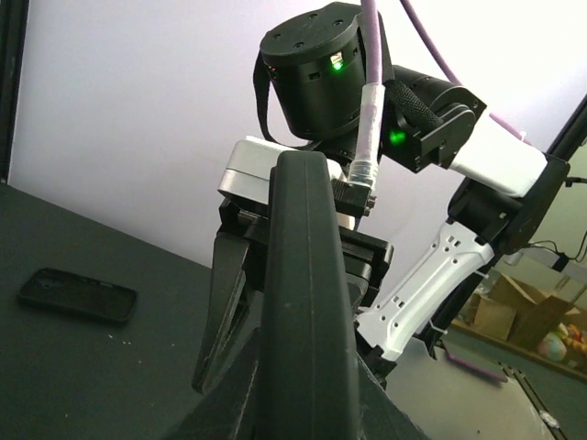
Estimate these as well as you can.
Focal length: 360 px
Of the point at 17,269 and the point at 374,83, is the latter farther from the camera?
No.
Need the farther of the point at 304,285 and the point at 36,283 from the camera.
The point at 36,283.
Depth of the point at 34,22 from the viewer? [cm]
65.6 cm.
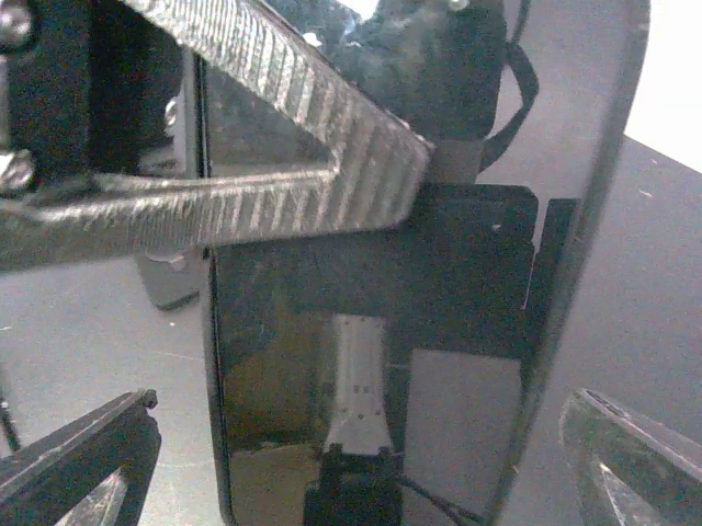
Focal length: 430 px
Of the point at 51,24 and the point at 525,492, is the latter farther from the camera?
Yes.
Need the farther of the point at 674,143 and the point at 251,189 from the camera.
The point at 674,143.
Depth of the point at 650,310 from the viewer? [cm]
39.7 cm.
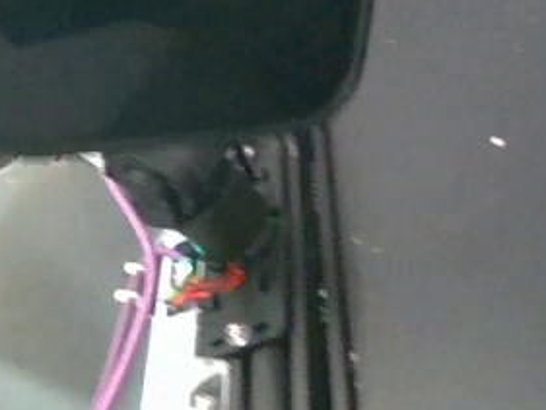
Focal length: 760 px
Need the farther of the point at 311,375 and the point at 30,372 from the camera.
The point at 30,372.
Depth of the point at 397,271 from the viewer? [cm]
49.0 cm.
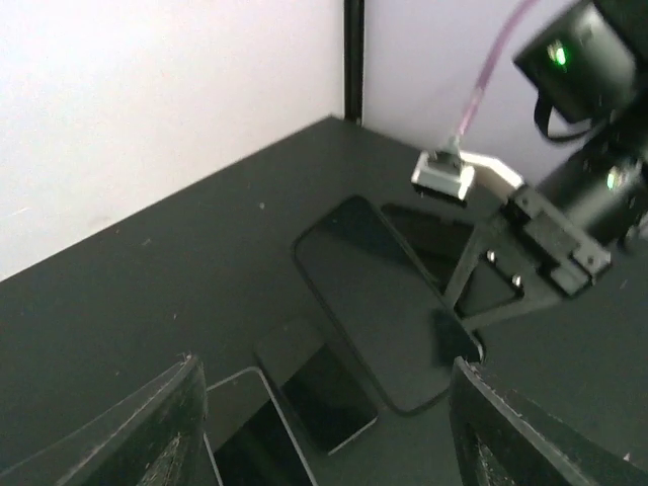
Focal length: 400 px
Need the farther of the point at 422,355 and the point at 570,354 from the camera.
The point at 570,354.
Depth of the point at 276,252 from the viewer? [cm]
55.1 cm.
